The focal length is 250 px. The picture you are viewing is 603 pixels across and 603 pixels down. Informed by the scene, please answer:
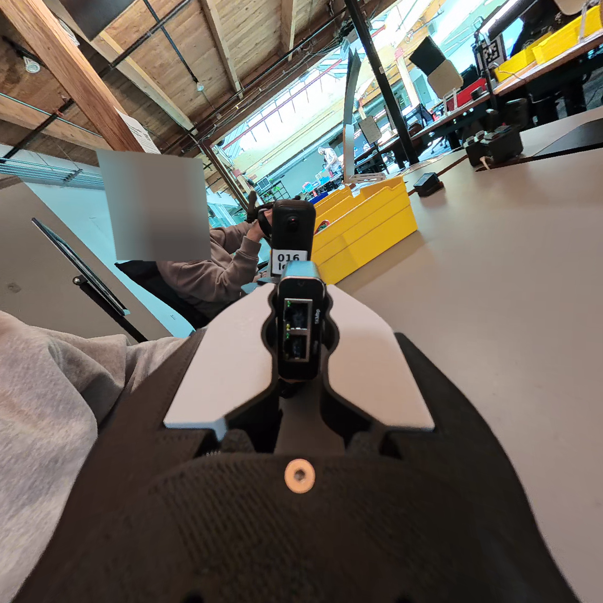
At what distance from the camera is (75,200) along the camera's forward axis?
12.484 feet

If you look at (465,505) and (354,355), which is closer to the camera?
(465,505)

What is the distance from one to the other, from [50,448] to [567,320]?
421mm

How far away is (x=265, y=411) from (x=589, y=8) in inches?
94.01

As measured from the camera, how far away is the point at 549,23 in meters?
1.933

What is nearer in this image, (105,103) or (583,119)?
(583,119)

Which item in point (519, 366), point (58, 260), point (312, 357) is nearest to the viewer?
point (312, 357)

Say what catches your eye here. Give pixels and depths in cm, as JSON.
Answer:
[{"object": "switch", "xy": [298, 329], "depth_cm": 12.2}, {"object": "small black box", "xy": [427, 184], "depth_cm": 60.9}, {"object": "seated person", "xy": [212, 270], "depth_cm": 101.6}]

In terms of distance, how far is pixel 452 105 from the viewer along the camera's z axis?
2.289 m

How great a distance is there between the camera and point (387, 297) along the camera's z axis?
0.342m

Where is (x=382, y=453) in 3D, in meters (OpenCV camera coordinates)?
(0.021, 0.040, 0.066)

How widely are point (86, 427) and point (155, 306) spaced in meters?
4.366

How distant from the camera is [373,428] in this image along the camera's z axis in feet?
0.212

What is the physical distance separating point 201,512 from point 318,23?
7.365 metres

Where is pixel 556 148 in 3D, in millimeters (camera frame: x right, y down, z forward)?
(427, -256, 424)

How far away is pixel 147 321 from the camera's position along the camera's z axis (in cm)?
388.2

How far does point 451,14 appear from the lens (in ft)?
16.199

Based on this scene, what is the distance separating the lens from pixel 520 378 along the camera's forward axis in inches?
6.54
